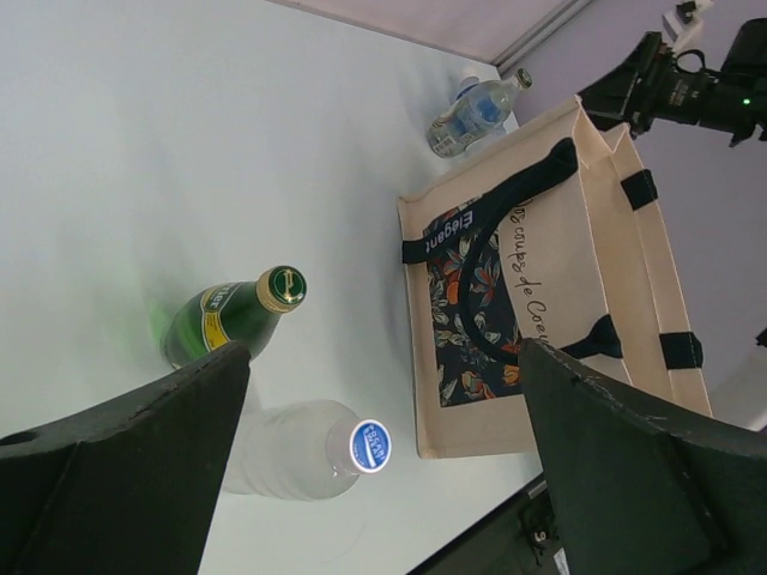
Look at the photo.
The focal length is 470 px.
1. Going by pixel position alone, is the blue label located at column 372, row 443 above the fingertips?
No
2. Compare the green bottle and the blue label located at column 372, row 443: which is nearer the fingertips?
The blue label
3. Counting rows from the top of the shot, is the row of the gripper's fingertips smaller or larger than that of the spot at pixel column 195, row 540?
Smaller
